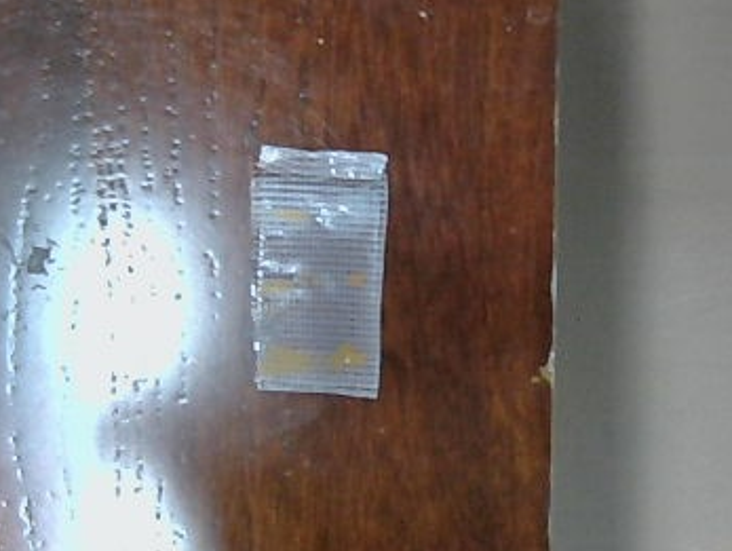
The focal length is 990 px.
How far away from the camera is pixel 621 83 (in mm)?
402

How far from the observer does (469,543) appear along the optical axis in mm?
244

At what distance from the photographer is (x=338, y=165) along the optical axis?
0.230 metres

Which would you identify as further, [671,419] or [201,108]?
[671,419]

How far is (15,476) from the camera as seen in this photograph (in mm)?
246

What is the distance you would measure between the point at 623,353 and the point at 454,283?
0.211 metres

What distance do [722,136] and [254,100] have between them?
24.6 centimetres

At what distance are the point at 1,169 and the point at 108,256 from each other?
0.032 meters

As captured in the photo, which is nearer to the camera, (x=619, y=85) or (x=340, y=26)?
(x=340, y=26)

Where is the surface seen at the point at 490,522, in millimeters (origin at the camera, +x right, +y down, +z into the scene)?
(31, 61, 242)

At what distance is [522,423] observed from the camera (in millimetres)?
238

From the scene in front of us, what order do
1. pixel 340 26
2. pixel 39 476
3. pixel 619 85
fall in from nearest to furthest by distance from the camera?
pixel 340 26 < pixel 39 476 < pixel 619 85

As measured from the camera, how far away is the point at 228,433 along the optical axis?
24.2 centimetres

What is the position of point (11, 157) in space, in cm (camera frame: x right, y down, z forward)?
(-8.3, -2.8, 23.2)

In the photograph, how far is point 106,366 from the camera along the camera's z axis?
24.0 cm

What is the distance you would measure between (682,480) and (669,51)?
0.184 meters

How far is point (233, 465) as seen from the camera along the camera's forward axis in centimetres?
24.3

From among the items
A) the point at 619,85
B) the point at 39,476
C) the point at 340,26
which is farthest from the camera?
the point at 619,85

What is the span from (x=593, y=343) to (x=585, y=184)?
0.223ft

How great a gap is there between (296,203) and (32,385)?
79 millimetres

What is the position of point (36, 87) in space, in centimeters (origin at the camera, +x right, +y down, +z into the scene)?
(-7.6, -4.3, 23.0)

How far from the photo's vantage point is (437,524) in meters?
0.243

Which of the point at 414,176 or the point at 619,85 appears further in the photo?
the point at 619,85
